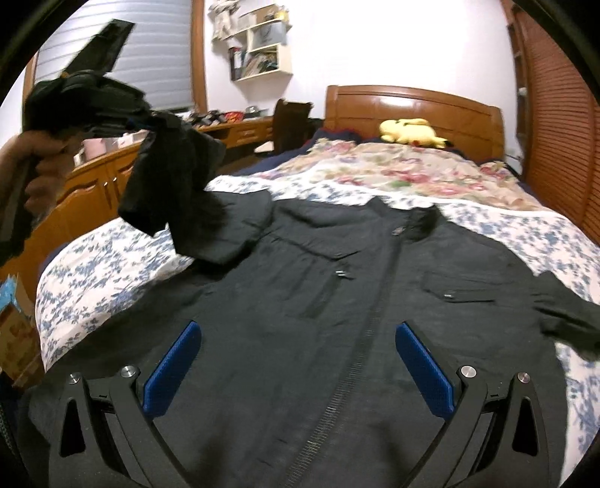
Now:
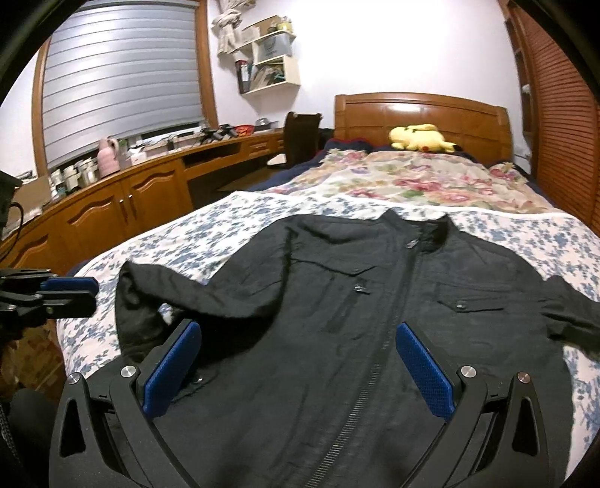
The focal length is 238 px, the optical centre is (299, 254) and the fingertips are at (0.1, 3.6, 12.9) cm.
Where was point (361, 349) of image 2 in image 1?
[343, 336]
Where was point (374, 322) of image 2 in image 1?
[357, 308]
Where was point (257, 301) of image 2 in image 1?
[233, 283]
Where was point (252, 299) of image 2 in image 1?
[228, 281]
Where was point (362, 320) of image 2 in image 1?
[344, 306]
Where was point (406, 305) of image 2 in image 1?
[391, 293]
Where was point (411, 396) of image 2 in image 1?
[395, 389]
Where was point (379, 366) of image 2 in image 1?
[363, 356]
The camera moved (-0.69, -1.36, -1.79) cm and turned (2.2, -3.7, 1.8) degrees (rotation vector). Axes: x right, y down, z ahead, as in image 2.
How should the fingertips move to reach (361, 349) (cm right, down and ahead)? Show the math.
Match in image 1: (343, 336)
Lens distortion: small
Corrected for the turn = (343, 336) rotated by (-2.2, 3.7, -1.8) degrees = (363, 346)
Shift in y = 346 − 349 = -3 px, too small to triangulate
Depth ≈ 24.6 cm
Right of the camera ≈ 7.0 cm
Down from the camera ≈ 10.7 cm
Offset = (right, down, depth) − fingertips = (7.0, 10.7, 24.6) − (0.1, 3.6, 12.9) = (6.9, 7.1, 11.7) cm
If I closed now, would that point be between the fingertips? no
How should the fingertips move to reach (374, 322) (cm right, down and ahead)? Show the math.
Match in image 1: (357, 308)
Lens distortion: small
Corrected for the turn = (357, 308) rotated by (-2.2, 3.7, -1.8) degrees = (376, 317)
Shift in y = 317 − 322 = -5 px, too small to triangulate
Depth ≈ 28.0 cm
Right of the camera ≈ 9.4 cm
Down from the camera ≈ 8.5 cm
Offset = (right, down, depth) − fingertips = (9.4, 8.5, 28.0) − (0.1, 3.6, 12.9) = (9.3, 4.9, 15.1) cm
If I closed now, would that point be between the fingertips? no
